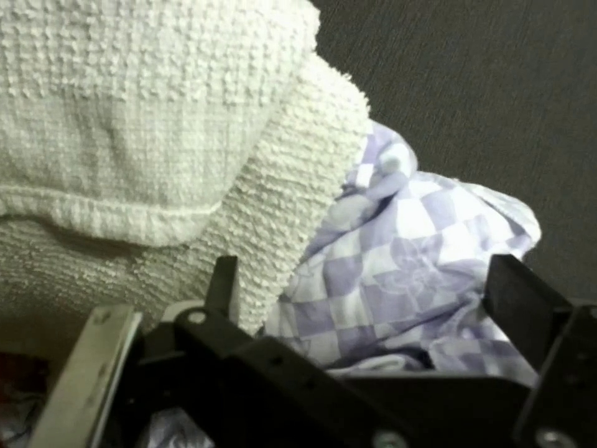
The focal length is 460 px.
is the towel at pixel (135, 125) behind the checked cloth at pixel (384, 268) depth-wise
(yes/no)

no

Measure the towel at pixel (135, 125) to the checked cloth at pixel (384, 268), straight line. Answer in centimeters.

10.2

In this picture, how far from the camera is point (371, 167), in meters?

0.170

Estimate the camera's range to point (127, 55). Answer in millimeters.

139

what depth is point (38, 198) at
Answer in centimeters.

16.0

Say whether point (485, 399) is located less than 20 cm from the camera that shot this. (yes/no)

yes

